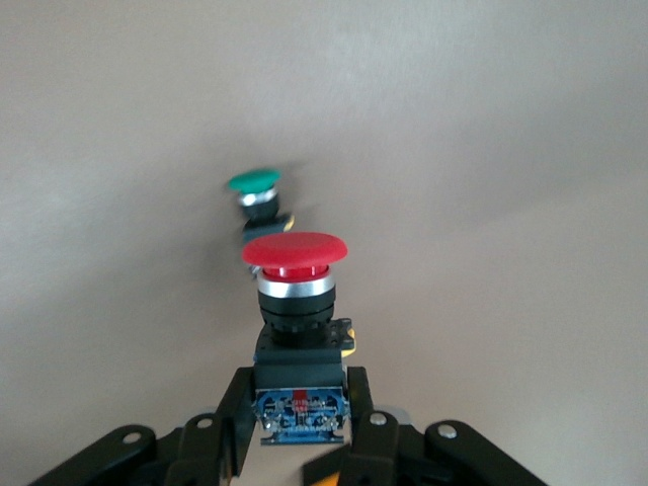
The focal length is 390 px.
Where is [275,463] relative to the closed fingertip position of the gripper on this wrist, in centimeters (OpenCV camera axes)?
(-4.0, 16.3, 23.2)

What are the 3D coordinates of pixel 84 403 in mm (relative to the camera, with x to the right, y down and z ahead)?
(-226, 149, 363)

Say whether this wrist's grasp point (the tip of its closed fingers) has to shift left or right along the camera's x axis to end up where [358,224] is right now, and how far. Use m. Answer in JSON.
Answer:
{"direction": "right", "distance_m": 0.038}

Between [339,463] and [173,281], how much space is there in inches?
9.26

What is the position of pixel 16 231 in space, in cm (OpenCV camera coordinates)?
(-24.8, -1.1, 31.1)

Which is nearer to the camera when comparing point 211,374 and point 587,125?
point 587,125

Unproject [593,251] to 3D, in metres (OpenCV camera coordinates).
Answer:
(0.236, 0.006, 0.343)

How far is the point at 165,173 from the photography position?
0.994 feet

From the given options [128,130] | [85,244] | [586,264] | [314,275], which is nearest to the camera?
[314,275]

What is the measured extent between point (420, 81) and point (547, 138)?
0.113 meters

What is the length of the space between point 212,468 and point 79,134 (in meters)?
0.289

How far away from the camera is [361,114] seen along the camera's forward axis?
297mm

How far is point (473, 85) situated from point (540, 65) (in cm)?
5.2

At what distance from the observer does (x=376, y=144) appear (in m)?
0.304

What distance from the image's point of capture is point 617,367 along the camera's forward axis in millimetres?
384

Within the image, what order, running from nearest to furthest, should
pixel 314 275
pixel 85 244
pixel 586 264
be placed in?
pixel 314 275
pixel 85 244
pixel 586 264

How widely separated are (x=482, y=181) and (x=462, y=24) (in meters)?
0.118

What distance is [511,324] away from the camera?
1.186 feet

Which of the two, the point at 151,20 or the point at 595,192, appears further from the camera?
the point at 595,192

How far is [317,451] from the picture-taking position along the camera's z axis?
1.289 feet

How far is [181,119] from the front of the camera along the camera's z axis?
29.1cm

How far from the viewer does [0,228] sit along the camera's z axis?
0.309 m

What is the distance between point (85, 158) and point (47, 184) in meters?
0.038

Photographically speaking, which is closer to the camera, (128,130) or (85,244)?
(128,130)

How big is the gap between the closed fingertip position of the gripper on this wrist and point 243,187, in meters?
0.160

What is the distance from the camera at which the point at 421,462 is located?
0.104 meters

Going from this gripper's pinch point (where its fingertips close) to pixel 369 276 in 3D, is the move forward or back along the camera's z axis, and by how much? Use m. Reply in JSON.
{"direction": "forward", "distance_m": 0.175}
